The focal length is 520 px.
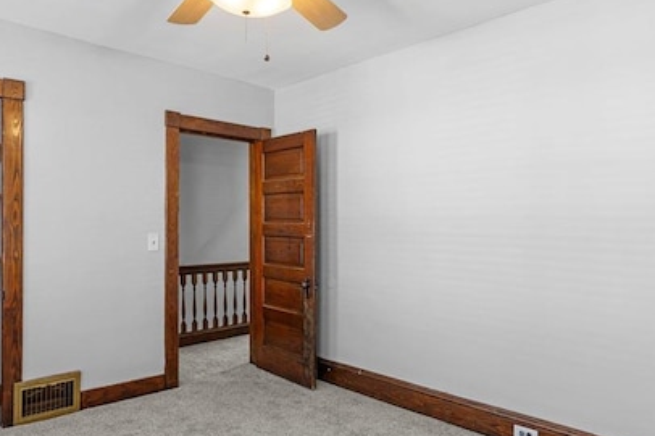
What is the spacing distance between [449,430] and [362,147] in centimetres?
211

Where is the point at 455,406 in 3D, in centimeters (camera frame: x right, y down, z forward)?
(83, 122, 334)

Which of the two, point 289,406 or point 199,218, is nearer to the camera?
point 289,406

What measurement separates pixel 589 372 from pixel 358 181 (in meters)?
2.05

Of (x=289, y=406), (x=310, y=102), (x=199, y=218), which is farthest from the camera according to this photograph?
(x=199, y=218)

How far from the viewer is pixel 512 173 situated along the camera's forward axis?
10.4 ft

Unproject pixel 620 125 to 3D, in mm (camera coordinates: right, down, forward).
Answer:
(1508, -477, 2734)

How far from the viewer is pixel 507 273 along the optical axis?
3167mm

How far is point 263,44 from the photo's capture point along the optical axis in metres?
3.67

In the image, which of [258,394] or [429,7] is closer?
[429,7]

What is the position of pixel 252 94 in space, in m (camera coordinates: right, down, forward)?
(-0.68, -1.11, 4.65)

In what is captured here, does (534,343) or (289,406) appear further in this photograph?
(289,406)

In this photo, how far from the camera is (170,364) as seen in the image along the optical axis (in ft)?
13.1

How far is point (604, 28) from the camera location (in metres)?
2.80

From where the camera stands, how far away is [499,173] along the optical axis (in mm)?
3220

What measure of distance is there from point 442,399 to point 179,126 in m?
2.82

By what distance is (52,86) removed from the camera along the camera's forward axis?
3.44 meters

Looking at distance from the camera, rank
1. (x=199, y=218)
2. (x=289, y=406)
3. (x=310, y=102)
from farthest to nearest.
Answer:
1. (x=199, y=218)
2. (x=310, y=102)
3. (x=289, y=406)

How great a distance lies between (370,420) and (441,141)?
1.92 meters

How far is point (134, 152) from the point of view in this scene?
151 inches

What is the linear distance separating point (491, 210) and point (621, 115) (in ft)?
2.85

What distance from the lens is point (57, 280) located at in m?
3.43

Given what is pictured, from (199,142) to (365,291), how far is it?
120 inches
